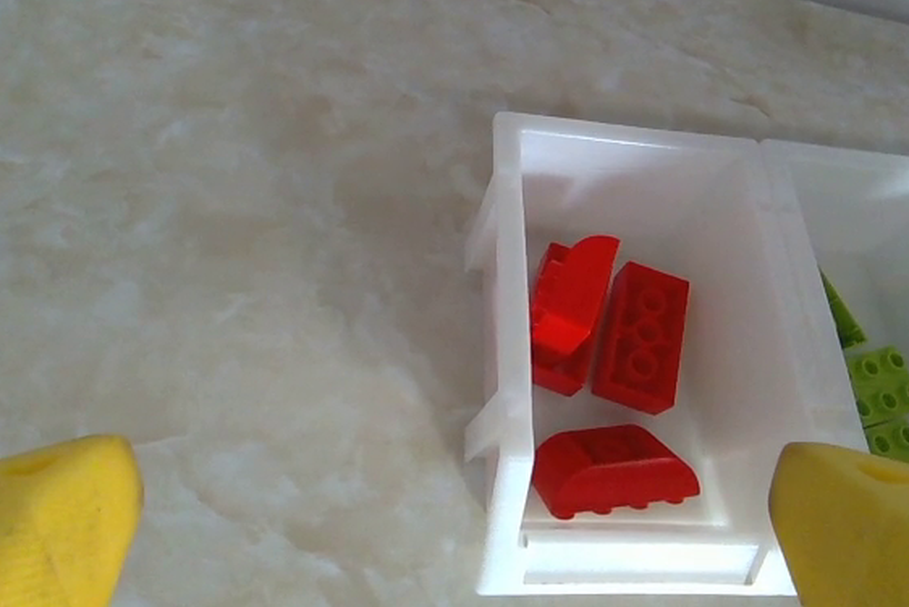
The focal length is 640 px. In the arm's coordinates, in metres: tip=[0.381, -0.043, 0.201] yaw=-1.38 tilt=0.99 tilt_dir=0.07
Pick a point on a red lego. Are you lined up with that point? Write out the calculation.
Red lego: at (587, 470)
Spot straight below the gripper: (362, 557)
Gap right in the picture ≈ 0.081 m
Gap up in the picture ≈ 0.030 m
Picture right, in the arm's axes = (cos(yaw), sin(yaw)) = (cos(-1.38), sin(-1.38)) = (0.190, -0.982)
Picture up, in the arm's axes = (-sin(yaw), cos(yaw)) = (0.982, 0.190)
Move = gap right · picture right + gap up · picture up = 0.081 · (0.190, -0.982) + 0.030 · (0.982, 0.190) = (0.045, -0.074) m
Goal = tip + move = (0.381, -0.043) + (0.045, -0.074) = (0.426, -0.117) m
Length of the move = √(0.045² + (-0.074)²) = 0.087 m
Lined up (within 0.02 m)? 0.087 ≥ 0.02, so no
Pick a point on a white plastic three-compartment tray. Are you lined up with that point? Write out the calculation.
White plastic three-compartment tray: at (739, 217)
Spot straight below the gripper: (362, 557)
Gap right in the picture ≈ 0.144 m
Gap up in the picture ≈ 0.129 m
Picture right, in the arm's axes = (cos(yaw), sin(yaw)) = (cos(-1.38), sin(-1.38)) = (0.190, -0.982)
Picture up, in the arm's axes = (-sin(yaw), cos(yaw)) = (0.982, 0.190)
Move = gap right · picture right + gap up · picture up = 0.144 · (0.190, -0.982) + 0.129 · (0.982, 0.190) = (0.154, -0.117) m
Goal = tip + move = (0.381, -0.043) + (0.154, -0.117) = (0.535, -0.160) m
Length of the move = √(0.154² + (-0.117)²) = 0.193 m
Lined up (within 0.02 m)? 0.193 ≥ 0.02, so no
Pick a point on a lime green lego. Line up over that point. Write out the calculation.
Lime green lego: at (851, 332)
Spot straight below the gripper: (362, 557)
Gap right in the picture ≈ 0.224 m
Gap up in the picture ≈ 0.100 m
Picture right, in the arm's axes = (cos(yaw), sin(yaw)) = (cos(-1.38), sin(-1.38)) = (0.190, -0.982)
Picture up, in the arm's axes = (-sin(yaw), cos(yaw)) = (0.982, 0.190)
Move = gap right · picture right + gap up · picture up = 0.224 · (0.190, -0.982) + 0.100 · (0.982, 0.190) = (0.141, -0.201) m
Goal = tip + move = (0.381, -0.043) + (0.141, -0.201) = (0.522, -0.244) m
Length of the move = √(0.141² + (-0.201)²) = 0.246 m
Lined up already (within 0.02 m)? 0.246 ≥ 0.02, so no
